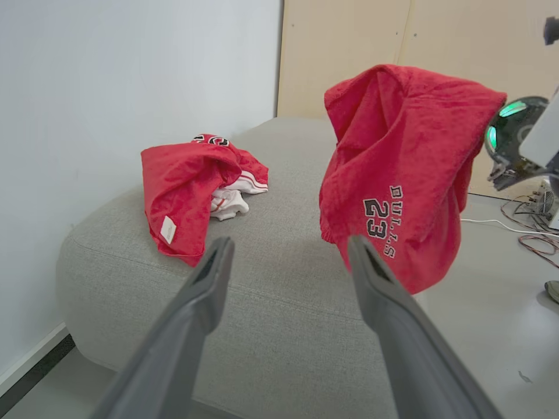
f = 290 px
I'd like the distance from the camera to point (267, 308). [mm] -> Roughly 340 mm.
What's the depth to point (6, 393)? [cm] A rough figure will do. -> Roughly 47 cm.
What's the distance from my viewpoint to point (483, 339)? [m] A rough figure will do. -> Roughly 0.68 m.
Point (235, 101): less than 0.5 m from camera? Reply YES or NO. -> NO.
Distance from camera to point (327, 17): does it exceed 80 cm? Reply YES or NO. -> YES.
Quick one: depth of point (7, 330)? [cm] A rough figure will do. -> Roughly 47 cm.
